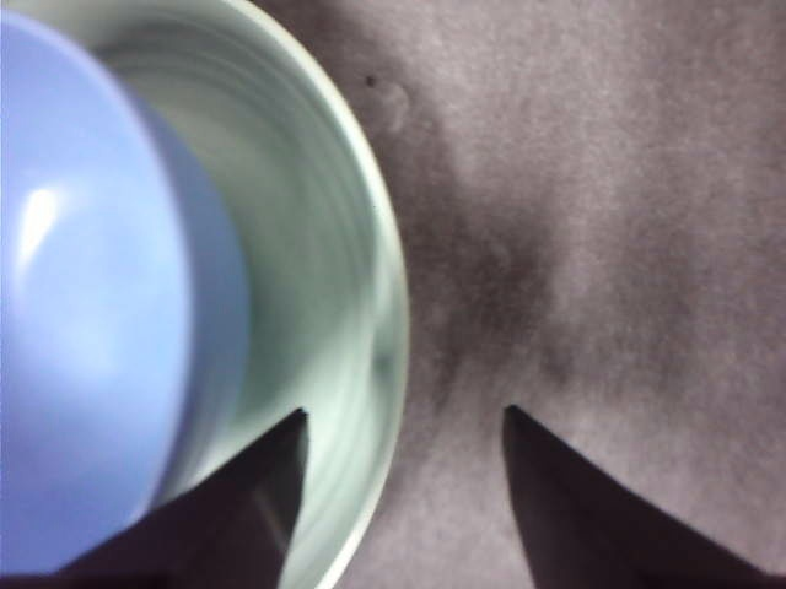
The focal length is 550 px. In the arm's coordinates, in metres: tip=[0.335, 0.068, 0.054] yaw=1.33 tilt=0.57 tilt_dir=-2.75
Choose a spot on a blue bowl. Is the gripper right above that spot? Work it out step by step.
Blue bowl: pixel (127, 287)
Where the gripper would land: (441, 411)
Error right in the image ≈ -0.088 m
Error up in the image ≈ 0.033 m
Image right, in the arm's axes = (cos(yaw), sin(yaw)) = (cos(1.33), sin(1.33)) = (0.238, 0.971)
Image up, in the arm's axes = (-sin(yaw), cos(yaw)) = (-0.971, 0.238)
Move = error right × image right + error up × image up = -0.088 × (0.238, 0.971) + 0.033 × (-0.971, 0.238) = (-0.053, -0.078) m
Target = tip + move = (0.335, 0.068) + (-0.053, -0.078) = (0.282, -0.010) m
Distance to move = √((-0.053)² + (-0.078)²) = 0.094 m
Lined up (within 0.02 m)? 0.094 ≥ 0.02, so no
